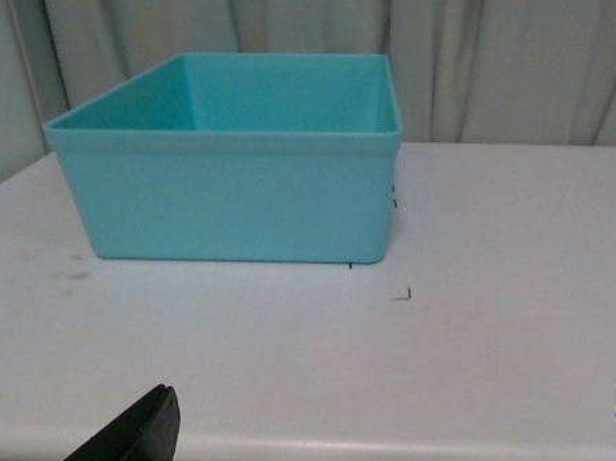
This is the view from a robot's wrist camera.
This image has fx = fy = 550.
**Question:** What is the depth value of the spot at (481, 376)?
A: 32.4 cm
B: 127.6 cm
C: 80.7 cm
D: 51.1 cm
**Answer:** A: 32.4 cm

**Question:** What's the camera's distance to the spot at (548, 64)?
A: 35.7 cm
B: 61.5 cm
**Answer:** B: 61.5 cm

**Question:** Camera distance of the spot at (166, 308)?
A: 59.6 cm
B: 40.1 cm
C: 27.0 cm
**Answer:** B: 40.1 cm

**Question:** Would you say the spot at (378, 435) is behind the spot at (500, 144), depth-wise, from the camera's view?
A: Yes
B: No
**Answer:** B: No

